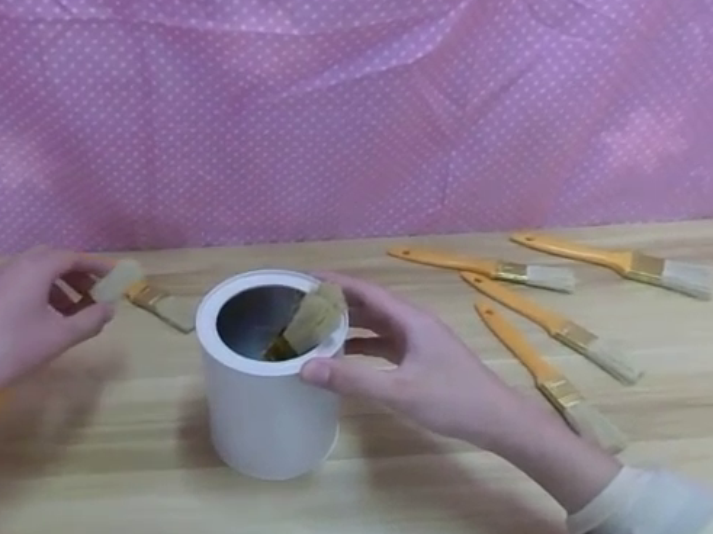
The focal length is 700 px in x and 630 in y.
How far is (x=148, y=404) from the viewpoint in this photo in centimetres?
57.1

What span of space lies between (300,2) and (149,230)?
1.028 ft

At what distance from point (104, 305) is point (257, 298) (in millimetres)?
109

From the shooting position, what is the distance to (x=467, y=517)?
1.732ft

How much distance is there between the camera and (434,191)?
0.718 meters

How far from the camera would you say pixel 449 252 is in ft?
2.419

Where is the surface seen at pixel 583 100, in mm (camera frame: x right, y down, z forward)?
(206, -171, 658)

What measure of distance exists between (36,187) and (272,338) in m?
0.317

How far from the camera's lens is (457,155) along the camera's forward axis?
2.266ft

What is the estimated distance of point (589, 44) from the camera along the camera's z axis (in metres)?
0.611

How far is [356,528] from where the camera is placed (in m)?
0.515

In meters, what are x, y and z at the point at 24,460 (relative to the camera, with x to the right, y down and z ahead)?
(-0.251, 0.162, 0.519)

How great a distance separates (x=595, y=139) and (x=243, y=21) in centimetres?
37.4

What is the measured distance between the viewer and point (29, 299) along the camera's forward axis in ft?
1.357

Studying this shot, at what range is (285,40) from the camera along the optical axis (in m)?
0.538

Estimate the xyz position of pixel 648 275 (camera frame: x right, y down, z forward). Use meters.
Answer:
(0.278, 0.005, 0.725)
